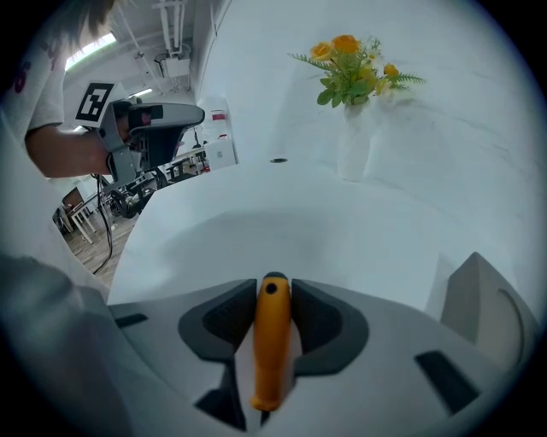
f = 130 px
Operator: Point 270,310 is how far from the camera? Measure in inches. Digits only.
Robot: 3.3
Operator: Determine whether point 359,143 or point 252,276 is closer to the camera.
Robot: point 252,276
Operator: Need depth of point 291,223 from the camera. Measure in inches. Digits only.
Robot: 7.2
